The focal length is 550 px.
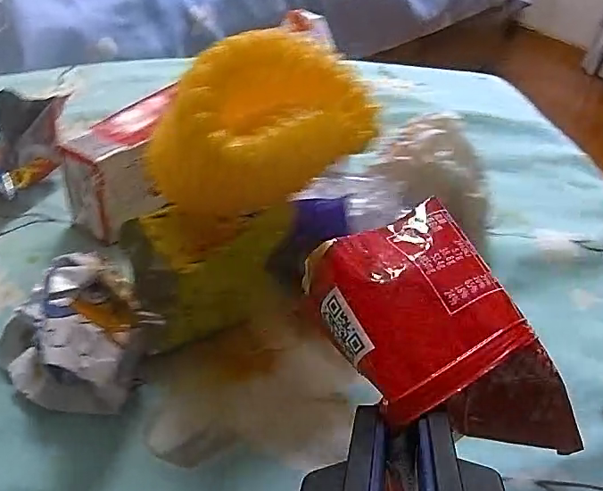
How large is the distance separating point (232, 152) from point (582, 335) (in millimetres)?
196

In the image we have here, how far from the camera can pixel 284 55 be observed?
0.529 ft

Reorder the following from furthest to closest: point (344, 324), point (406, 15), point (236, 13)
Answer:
point (406, 15)
point (236, 13)
point (344, 324)

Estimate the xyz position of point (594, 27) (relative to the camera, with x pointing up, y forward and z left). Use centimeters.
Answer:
(108.2, 221.9, -135.1)

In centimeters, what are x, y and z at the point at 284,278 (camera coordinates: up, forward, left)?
(-1.3, 22.3, 0.7)

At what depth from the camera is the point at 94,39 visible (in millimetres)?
452

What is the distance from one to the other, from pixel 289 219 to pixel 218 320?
4.8 cm

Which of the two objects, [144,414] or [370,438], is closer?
[370,438]

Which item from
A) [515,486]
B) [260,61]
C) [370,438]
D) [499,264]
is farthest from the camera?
[499,264]

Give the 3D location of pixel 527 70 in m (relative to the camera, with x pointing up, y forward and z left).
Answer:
(0.738, 2.046, -0.901)

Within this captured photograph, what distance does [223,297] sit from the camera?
0.669 ft

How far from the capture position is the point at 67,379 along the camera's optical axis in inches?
7.31

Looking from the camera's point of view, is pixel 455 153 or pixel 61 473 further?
pixel 455 153

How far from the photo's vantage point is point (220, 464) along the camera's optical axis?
0.612 ft

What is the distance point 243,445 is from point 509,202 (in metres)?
0.23

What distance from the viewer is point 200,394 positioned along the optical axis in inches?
8.22

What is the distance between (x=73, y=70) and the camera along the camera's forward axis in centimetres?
43.2

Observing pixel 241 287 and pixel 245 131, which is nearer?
pixel 245 131

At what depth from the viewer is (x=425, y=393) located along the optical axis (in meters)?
0.11

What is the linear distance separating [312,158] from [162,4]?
431 mm

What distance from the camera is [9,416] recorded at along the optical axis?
0.632 feet

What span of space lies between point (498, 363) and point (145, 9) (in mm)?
505

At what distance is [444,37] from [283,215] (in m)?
1.14
